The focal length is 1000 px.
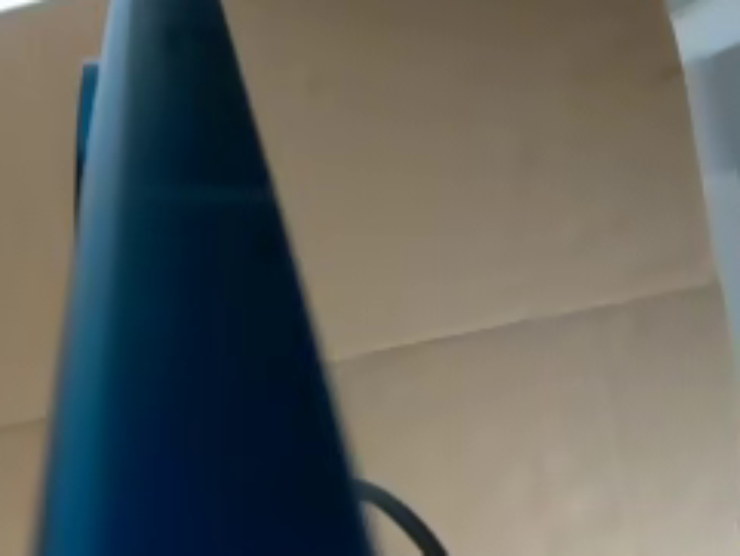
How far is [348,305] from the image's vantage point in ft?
3.259

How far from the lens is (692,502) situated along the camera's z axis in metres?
1.036

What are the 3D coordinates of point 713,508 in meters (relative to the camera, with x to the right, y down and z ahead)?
(0.320, 0.223, 1.038)

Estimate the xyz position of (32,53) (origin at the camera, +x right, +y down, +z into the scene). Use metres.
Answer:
(-0.333, -0.224, 0.952)

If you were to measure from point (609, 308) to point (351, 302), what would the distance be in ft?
0.791

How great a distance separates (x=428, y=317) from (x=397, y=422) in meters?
0.107

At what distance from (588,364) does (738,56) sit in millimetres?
2611

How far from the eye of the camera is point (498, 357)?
1010mm

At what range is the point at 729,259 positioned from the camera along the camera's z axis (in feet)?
11.448

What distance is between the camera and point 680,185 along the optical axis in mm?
1005

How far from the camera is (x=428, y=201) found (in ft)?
3.253

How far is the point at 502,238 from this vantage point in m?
1.000

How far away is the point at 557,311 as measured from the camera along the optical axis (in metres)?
1.010

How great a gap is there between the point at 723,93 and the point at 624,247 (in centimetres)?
265.1
